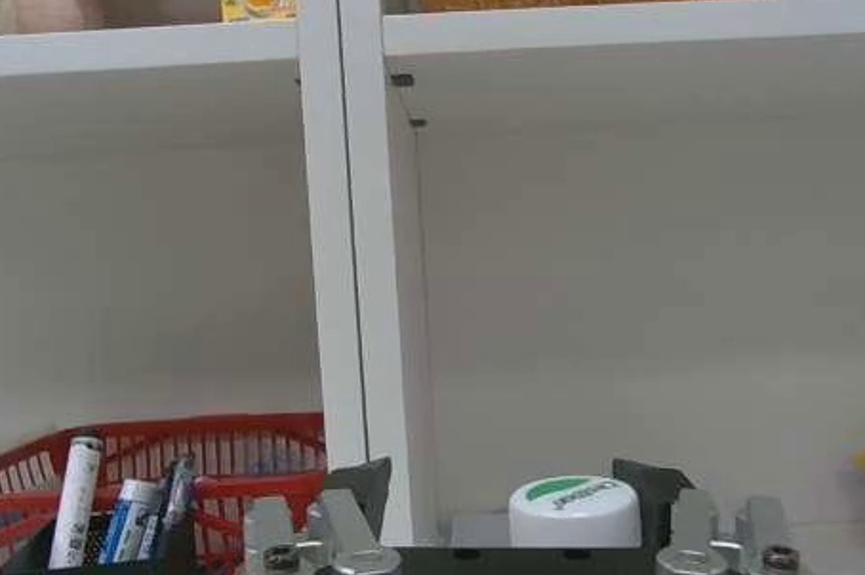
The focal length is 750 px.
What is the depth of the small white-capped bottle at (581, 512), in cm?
17.3
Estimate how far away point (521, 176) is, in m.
0.569
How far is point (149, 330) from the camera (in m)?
0.575
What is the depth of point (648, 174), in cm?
56.9
